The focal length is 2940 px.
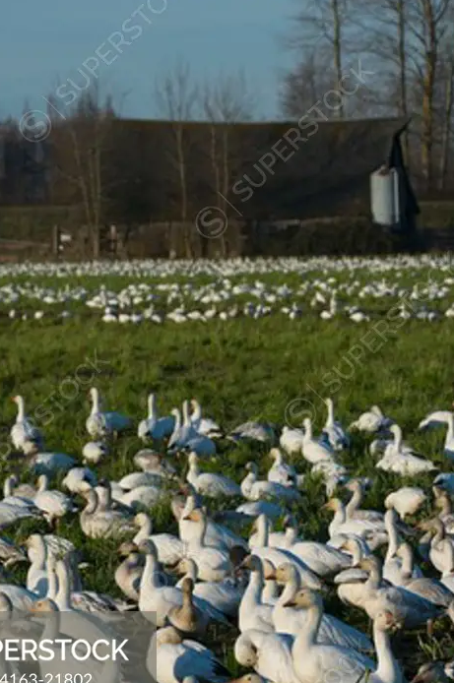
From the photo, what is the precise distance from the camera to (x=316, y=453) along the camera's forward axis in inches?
860

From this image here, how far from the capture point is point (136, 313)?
150 feet

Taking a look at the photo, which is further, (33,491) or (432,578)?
(33,491)

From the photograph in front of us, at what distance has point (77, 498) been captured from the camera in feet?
66.0

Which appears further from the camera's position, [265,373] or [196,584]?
[265,373]

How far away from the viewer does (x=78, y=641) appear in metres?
12.6

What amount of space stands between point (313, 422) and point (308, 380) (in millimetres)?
4574

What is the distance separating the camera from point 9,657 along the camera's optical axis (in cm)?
1251

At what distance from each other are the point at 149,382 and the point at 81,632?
1797 cm

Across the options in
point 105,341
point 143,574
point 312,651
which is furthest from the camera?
point 105,341

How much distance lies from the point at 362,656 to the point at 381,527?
514 cm

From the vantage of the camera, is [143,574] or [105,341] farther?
[105,341]

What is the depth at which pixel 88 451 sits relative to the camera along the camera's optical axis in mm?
23227

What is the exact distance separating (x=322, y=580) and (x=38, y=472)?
6.74 meters

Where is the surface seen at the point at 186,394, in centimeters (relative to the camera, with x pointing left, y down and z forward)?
(40, 52, 2898)

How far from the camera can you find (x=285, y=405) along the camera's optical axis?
89.3 ft

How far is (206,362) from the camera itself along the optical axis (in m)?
34.0

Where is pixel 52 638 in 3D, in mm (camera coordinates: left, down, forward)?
(747, 1272, 12604)

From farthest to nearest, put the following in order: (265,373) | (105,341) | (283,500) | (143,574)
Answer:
1. (105,341)
2. (265,373)
3. (283,500)
4. (143,574)

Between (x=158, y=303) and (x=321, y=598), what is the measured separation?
36630 millimetres

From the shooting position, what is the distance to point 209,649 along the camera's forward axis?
1333cm

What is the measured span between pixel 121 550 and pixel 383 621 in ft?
13.3

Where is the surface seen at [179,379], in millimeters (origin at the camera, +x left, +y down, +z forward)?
(502, 403, 31247)
